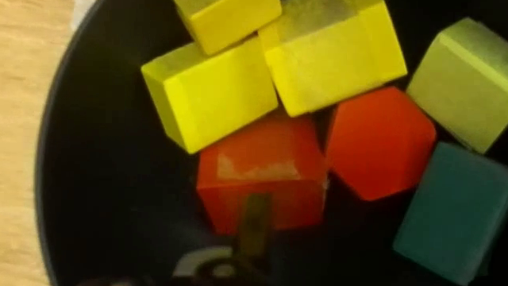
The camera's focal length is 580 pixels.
Q: If the photo were flipped horizontally, which side would the pale yellow block seen at <475, 86> be on, left or right?
A: left
Q: If you spun the picture half a turn, which of the dark green block seen at <459, 214> or the six-sided red block seen at <381, 144> would sit lower in the frame?
A: the six-sided red block
Q: Going left to right through the image, is the pale yellow block seen at <475, 86> the first of the pale yellow block seen at <475, 86> and the scuffed red block seen at <265, 156> you would count?
A: no
Q: Starting from the centre of the picture, which direction leads away from the large yellow block seen at <332, 41>, right or left?
A: left
Q: A point one quarter of the way from the dark green block seen at <459, 214> toward the scuffed red block seen at <265, 156> lies on which side of the dark green block seen at <459, 214>, left or right?
A: left
Q: The arm nudges the dark green block seen at <459, 214> directly toward the six-sided red block seen at <381, 144>. In which image direction does the dark green block seen at <459, 214> move, left or right?
A: left
